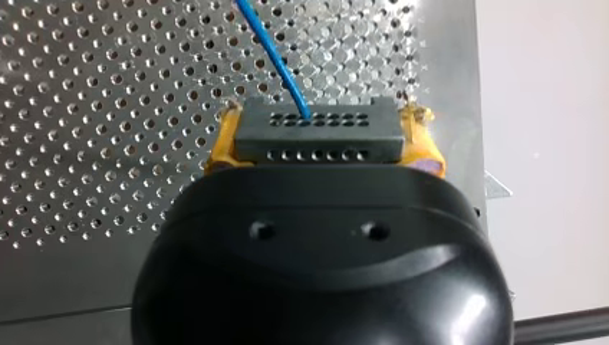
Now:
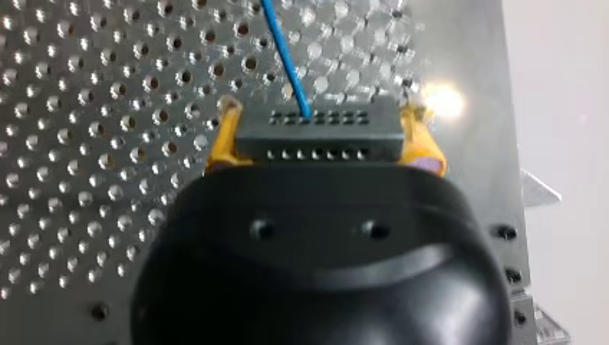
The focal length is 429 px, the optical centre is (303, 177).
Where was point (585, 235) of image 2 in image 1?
[527, 222]
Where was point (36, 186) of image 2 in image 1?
[145, 157]
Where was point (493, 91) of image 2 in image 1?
[469, 115]
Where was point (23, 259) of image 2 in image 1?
[127, 212]
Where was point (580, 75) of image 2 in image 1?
[527, 109]
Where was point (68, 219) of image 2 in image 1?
[165, 183]
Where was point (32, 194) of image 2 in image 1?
[141, 163]
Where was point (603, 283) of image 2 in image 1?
[540, 260]
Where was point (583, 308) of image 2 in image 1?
[526, 278]
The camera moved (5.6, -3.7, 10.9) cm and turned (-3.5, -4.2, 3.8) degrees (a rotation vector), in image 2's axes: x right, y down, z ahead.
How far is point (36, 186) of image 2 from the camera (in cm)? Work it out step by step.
In image 1: (145, 157)
Lens distortion: small
Corrected for the turn = (145, 157) rotated by (3.5, 4.2, -3.8) degrees = (177, 141)
Parallax in x = 177 - 36 = 141 px
Pixels from centre = 177 - 303 = -126 px
Depth = (focal length * move right - pixels from centre * move ahead) / parallax = (429 * 5.6 - (-126) * 10.9) / 141 = (2402.4 - (-1373.4)) / 141 = 3775.8 / 141 = 26.8 cm
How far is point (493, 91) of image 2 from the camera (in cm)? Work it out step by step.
In image 1: (469, 115)
Lens distortion: small
Corrected for the turn = (469, 115) rotated by (3.5, 4.2, -3.8) degrees = (503, 73)
Parallax in y = 73 - 91 = -18 px
Pixels from centre = 73 - 177 = -104 px
Depth = (focal length * move down - pixels from centre * move ahead) / parallax = (429 * (-3.7) - (-104) * 10.9) / (-18) = (-1587.3 - (-1133.6)) / (-18) = -453.7 / (-18) = 25.2 cm
